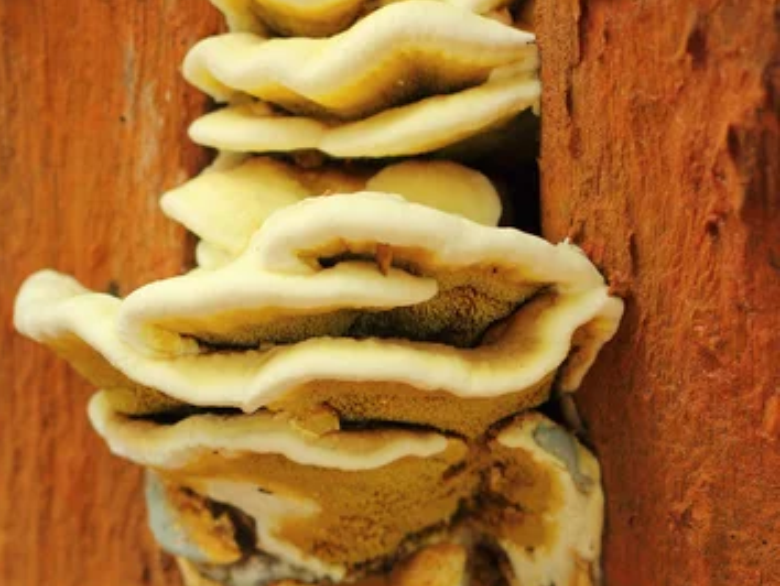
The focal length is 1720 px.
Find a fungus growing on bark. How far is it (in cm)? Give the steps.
Pixel: (289, 183)
Opposite edges: (161, 205), (492, 183)
Apparent size = √((492 − 161)² + (205 − 183)²) = 332 px
True size ≈ 5.1 cm
Depth = focal length × true size / apparent size = 1720 × 5.1 / 332 = 26.4 cm
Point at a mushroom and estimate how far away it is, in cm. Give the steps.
Pixel: (338, 298)
Opposite edges: (20, 329), (620, 311)
Apparent size = √((620 − 20)² + (329 − 311)²) = 600 px
True size ≈ 8.5 cm
Depth = focal length × true size / apparent size = 1720 × 8.5 / 600 = 24.4 cm
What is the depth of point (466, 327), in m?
0.25
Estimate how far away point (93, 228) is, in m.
0.31
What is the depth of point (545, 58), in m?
0.26
